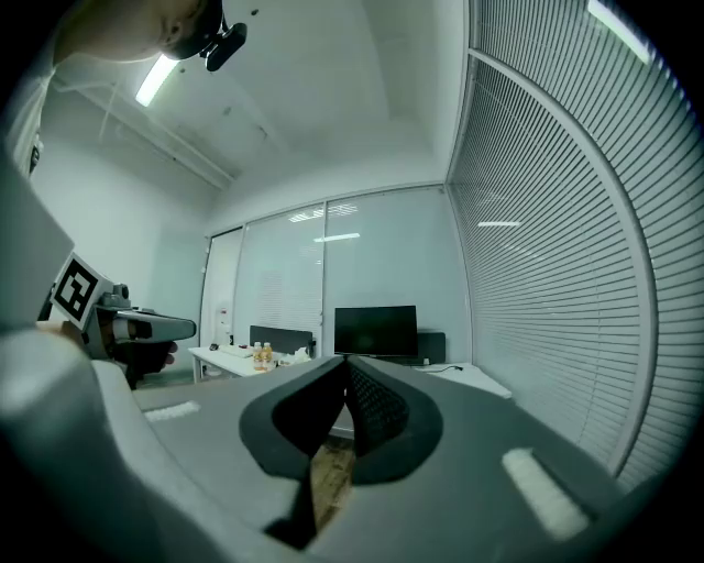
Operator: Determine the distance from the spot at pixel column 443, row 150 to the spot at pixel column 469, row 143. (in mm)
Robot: 471 millimetres
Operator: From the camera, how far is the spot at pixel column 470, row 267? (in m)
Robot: 1.082 metres
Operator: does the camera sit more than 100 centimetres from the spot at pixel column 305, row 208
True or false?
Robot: true
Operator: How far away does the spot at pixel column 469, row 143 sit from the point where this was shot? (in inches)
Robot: 28.7 inches
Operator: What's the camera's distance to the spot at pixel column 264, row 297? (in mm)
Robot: 1605 millimetres
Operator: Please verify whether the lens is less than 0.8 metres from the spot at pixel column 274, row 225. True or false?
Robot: false
